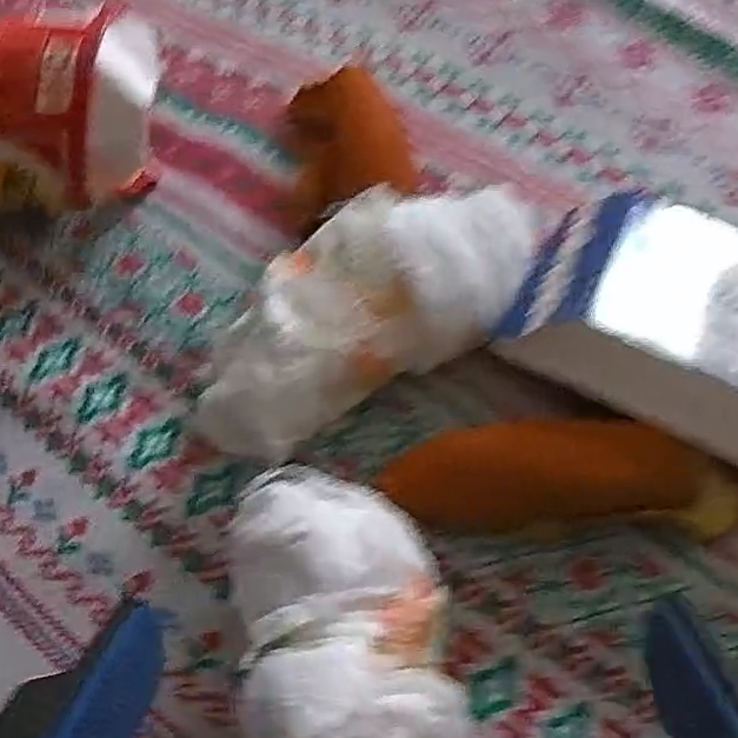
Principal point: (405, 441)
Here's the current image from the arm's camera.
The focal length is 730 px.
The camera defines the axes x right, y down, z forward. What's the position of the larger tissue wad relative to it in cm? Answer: [-0.7, -2.2, 14.4]
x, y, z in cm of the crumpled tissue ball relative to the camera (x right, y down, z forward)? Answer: [-1.0, 3.7, 10.5]
